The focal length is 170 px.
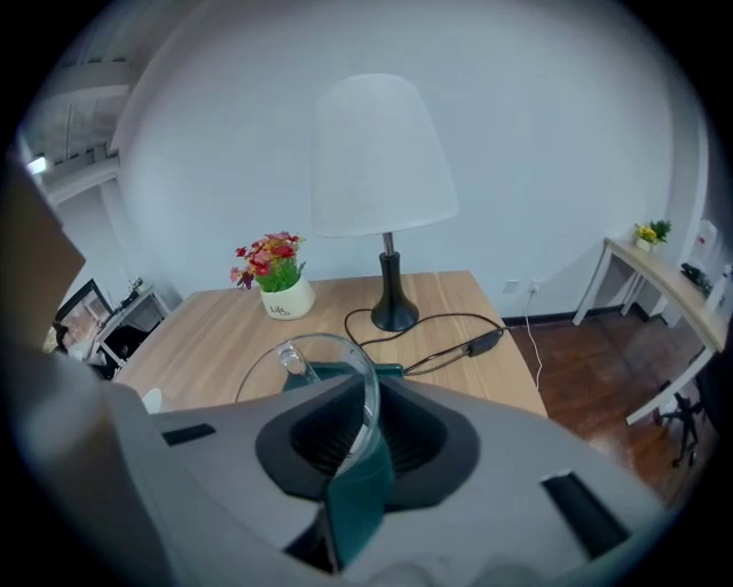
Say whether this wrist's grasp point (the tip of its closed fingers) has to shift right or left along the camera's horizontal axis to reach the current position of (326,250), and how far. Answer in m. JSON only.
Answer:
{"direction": "left", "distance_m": 0.215}

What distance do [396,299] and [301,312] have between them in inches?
8.78

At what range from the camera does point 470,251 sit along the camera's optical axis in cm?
81.1

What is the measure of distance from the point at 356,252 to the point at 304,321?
1.952ft

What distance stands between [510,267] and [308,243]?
1164 mm

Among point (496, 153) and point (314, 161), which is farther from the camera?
point (496, 153)

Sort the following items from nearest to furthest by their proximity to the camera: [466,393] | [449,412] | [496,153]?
1. [449,412]
2. [466,393]
3. [496,153]

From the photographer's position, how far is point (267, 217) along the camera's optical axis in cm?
84.8

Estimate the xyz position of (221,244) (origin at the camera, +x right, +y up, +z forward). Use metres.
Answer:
(-1.012, 0.331, 0.960)

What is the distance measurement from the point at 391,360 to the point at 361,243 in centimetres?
70.4

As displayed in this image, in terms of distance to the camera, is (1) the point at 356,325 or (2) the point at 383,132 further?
(1) the point at 356,325

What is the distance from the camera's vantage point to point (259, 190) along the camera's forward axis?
0.765 metres

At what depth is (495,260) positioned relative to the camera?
0.818 m

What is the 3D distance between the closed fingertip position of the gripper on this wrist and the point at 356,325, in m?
0.240

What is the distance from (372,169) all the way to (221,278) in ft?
5.011

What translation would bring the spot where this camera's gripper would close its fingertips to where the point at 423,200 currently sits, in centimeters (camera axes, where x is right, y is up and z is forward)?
(6.1, 14.3, 4.5)

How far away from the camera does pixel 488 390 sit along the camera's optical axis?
0.644 feet

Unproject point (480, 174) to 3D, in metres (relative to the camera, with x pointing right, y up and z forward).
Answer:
(0.502, 0.524, 0.596)

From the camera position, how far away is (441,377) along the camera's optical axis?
0.229 m

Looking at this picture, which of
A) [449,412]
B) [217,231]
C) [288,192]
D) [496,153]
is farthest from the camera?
[217,231]

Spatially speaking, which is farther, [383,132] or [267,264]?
[267,264]

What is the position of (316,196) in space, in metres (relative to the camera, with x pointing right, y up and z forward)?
(-0.060, 0.113, 0.183)

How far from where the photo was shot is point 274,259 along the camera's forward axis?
1.012 ft

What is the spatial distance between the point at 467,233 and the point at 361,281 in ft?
2.099

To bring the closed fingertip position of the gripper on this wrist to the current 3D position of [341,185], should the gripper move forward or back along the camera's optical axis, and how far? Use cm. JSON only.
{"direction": "forward", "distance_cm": 4.8}

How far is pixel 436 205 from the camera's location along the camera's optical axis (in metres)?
0.157

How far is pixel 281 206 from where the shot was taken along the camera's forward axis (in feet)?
2.652
